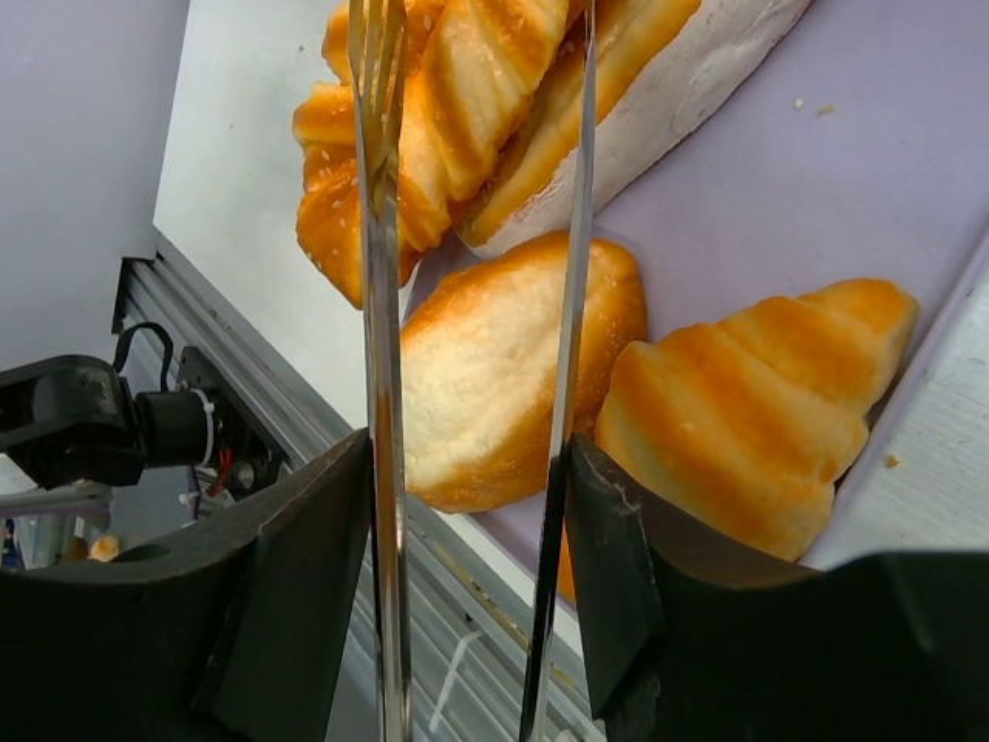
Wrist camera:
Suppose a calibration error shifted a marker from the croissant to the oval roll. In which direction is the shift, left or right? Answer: Left
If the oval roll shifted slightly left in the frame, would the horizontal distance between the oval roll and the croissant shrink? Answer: No
